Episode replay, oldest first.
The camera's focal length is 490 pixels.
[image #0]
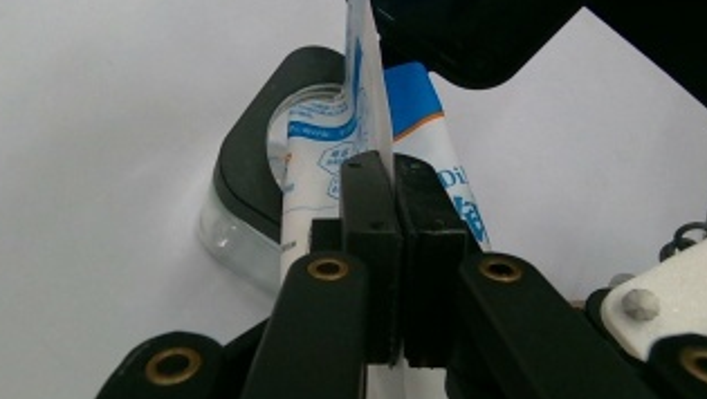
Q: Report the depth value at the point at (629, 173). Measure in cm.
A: 35.1 cm.
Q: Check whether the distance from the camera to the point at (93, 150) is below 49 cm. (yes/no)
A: Yes.
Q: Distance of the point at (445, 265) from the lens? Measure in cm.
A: 8.2 cm.
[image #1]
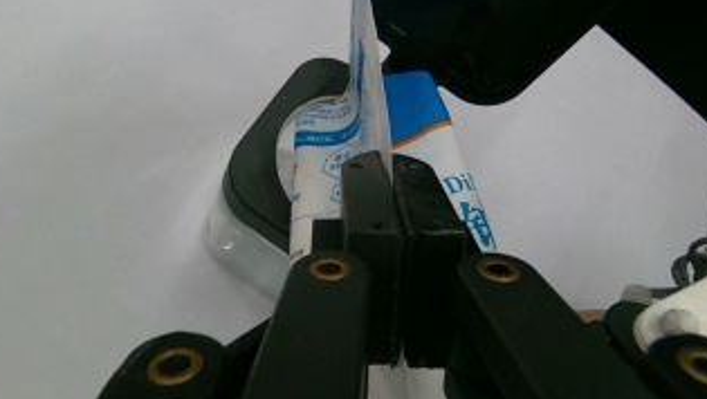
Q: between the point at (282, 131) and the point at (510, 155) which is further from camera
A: The point at (510, 155).
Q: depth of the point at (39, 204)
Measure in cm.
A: 20.2 cm.
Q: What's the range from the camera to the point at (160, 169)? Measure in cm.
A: 22.8 cm.
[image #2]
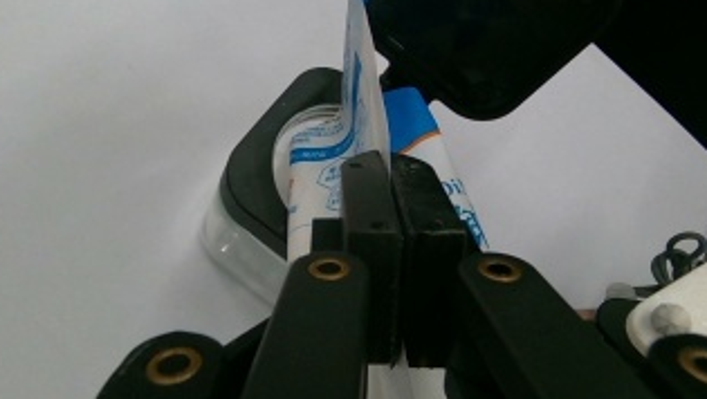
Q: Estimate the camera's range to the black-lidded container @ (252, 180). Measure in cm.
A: 16.2 cm.
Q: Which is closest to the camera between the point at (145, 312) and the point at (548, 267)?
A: The point at (145, 312).
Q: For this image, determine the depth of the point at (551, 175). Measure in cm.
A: 34.0 cm.
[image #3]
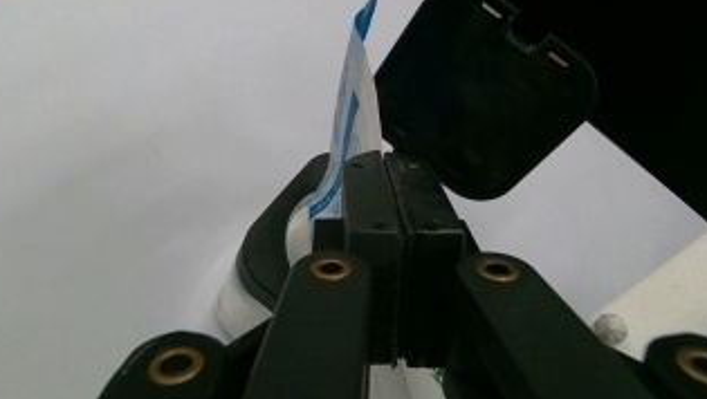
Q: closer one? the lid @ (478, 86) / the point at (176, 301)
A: The lid @ (478, 86).
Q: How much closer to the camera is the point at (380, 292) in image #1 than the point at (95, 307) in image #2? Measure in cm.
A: 11.7 cm.
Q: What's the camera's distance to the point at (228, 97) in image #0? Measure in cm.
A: 25.3 cm.
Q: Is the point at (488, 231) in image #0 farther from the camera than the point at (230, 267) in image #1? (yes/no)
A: Yes.
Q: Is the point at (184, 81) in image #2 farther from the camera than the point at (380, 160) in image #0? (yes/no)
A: Yes.
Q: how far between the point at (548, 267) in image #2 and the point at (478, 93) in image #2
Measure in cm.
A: 16.3 cm.
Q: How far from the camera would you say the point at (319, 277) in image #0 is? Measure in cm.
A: 7.5 cm.
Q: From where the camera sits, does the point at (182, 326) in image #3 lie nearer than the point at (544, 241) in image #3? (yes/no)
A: Yes.
